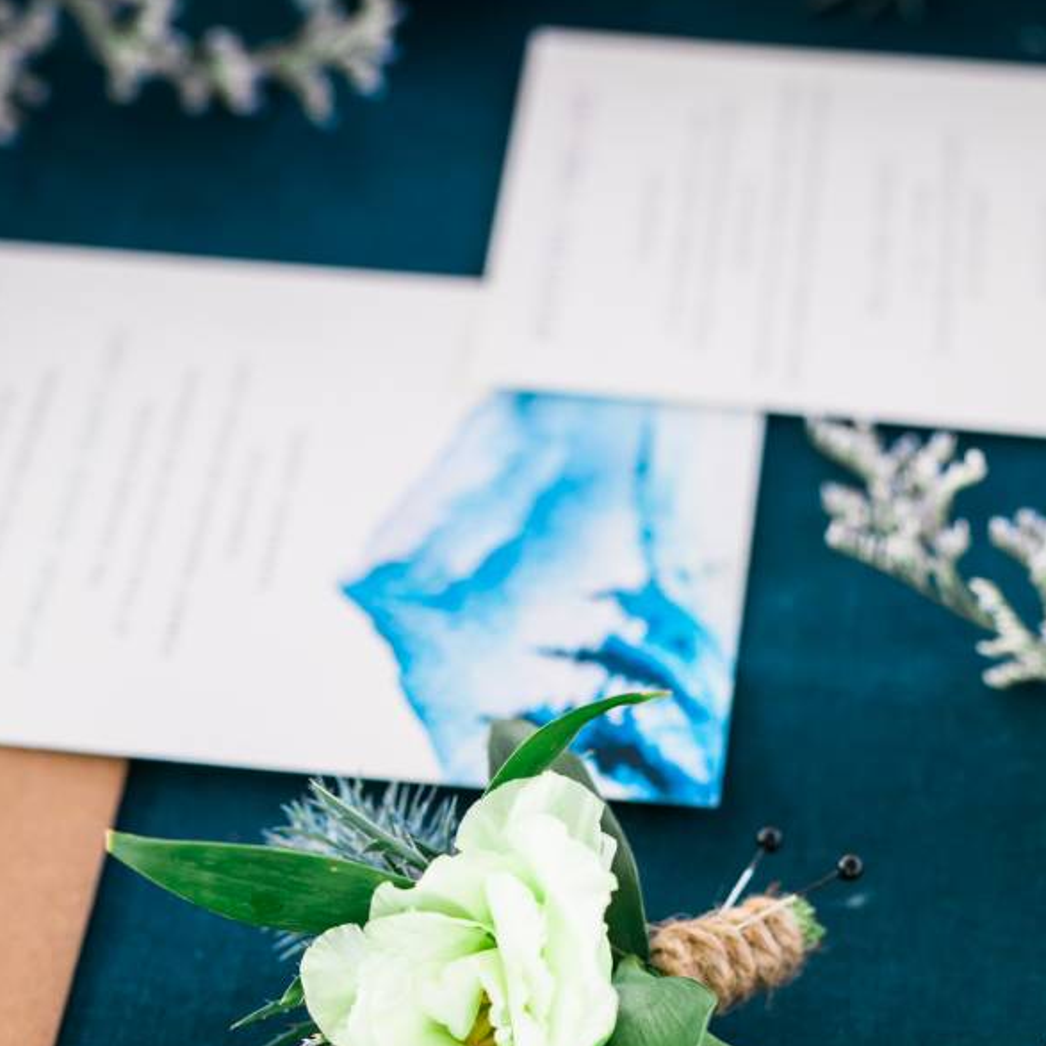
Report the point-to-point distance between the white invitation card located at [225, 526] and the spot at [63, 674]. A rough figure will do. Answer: Estimated: 46 mm.
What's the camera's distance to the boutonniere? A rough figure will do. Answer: The boutonniere sits about 457 mm away.
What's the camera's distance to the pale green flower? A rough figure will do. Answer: It's about 456 mm away.
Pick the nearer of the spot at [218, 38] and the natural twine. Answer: The natural twine, it seems.
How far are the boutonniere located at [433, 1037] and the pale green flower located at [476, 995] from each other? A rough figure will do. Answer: They're about 9 mm apart.
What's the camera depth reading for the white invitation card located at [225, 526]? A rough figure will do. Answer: About 601 mm from the camera.
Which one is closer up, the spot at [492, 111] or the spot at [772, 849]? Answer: the spot at [772, 849]
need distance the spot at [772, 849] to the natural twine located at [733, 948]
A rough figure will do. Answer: Straight line: 61 mm.
